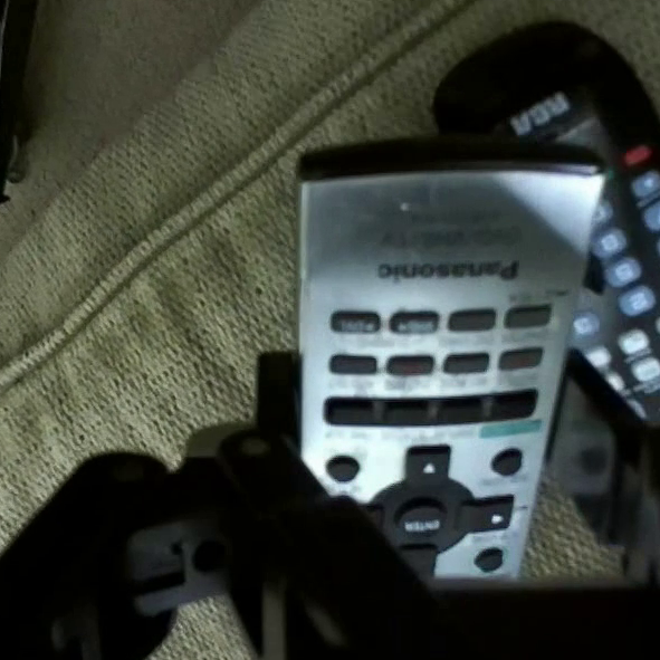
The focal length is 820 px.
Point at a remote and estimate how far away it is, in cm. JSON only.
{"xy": [445, 221], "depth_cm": 13.5}
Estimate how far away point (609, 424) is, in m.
0.134
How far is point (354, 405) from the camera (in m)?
0.153
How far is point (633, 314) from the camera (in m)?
0.212
